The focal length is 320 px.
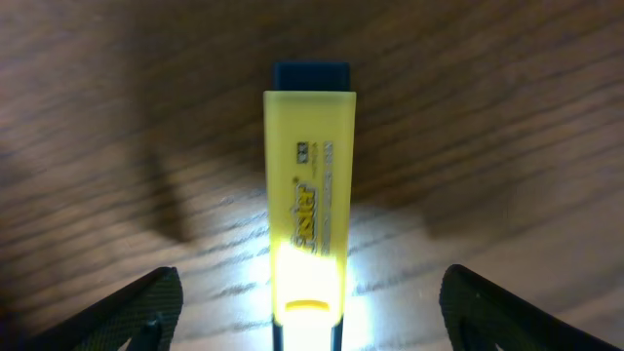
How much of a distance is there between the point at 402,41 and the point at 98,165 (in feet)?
0.346

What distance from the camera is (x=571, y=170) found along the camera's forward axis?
0.347ft

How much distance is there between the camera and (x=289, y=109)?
0.086 meters

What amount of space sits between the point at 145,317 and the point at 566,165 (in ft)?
0.446

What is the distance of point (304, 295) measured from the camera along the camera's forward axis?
9.9 cm

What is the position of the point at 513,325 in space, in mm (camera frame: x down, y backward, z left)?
(29, -61, -40)

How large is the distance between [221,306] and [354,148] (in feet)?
0.250

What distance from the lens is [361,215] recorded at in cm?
10.9

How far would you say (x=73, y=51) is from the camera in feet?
0.314

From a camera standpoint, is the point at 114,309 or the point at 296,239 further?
the point at 296,239

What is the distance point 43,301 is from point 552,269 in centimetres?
18.9

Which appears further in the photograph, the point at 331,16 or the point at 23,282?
the point at 23,282

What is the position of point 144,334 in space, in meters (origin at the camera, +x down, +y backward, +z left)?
(0.041, -0.080, 0.042)

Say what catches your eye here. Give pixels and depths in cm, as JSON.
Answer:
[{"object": "yellow highlighter", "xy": [311, 185], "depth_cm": 9.1}, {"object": "bench", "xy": [107, 107], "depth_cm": 10.0}]

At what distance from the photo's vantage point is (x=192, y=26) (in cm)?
9.4

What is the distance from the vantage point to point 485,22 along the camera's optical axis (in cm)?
9.4

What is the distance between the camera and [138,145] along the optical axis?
103mm

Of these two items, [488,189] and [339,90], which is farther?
[488,189]
